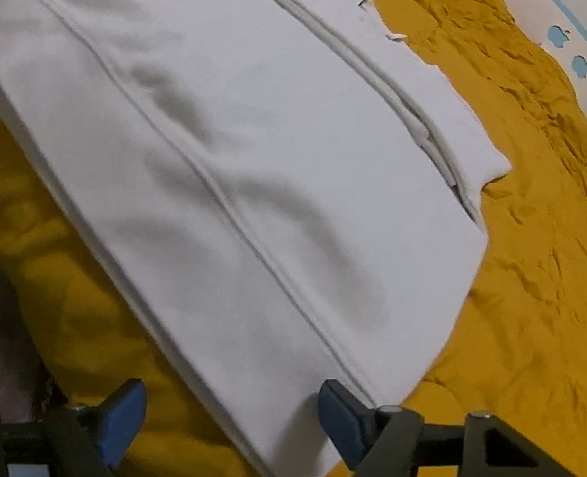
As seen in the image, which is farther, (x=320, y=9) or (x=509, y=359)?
(x=320, y=9)

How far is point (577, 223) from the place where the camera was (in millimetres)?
753

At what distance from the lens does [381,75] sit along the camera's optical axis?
0.429 metres

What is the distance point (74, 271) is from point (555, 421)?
0.392 metres

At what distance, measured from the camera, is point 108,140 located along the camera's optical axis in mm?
168

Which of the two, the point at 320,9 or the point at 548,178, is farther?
the point at 548,178

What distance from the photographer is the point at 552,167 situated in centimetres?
84.0

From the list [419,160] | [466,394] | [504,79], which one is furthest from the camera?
[504,79]

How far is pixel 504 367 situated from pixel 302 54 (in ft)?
0.944

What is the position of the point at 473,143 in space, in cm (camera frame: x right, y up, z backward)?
(23.3, 12.6, -49.4)

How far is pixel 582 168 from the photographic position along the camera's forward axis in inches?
48.51

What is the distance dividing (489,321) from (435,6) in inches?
46.60

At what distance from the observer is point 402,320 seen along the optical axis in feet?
0.692

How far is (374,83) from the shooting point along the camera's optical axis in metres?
0.394

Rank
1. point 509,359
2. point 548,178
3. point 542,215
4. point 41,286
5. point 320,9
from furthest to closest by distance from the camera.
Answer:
point 548,178
point 542,215
point 320,9
point 509,359
point 41,286

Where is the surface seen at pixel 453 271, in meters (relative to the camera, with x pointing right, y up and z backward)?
(0.109, -0.020, -0.268)

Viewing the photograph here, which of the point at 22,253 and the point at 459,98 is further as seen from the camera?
the point at 459,98

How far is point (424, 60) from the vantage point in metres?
0.612

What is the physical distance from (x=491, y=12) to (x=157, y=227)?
1606 mm

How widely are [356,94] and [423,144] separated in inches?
3.27

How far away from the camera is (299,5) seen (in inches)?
16.02

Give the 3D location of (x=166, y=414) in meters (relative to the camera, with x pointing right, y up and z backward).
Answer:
(-0.049, -0.069, -0.149)

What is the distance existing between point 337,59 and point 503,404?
0.323 meters
